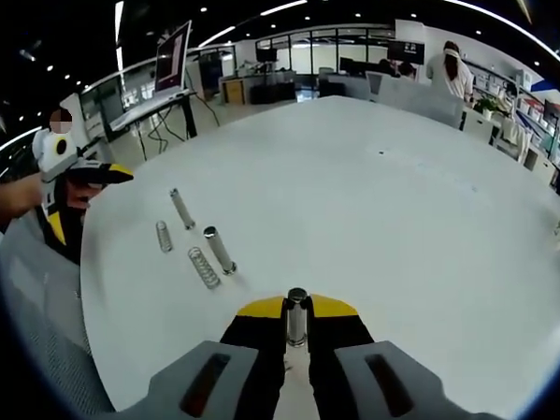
Input: Point [441, 128] and point [211, 58]: which is further from the camera?
Output: Point [211, 58].
Input: Point [247, 267] and point [238, 122]: which is further from the camera?
Output: Point [238, 122].
Input: Point [356, 261] and point [396, 135]: which is further from the camera?
Output: Point [396, 135].
Input: What's the distance from my viewpoint to point [212, 79]?
Output: 4178 millimeters.
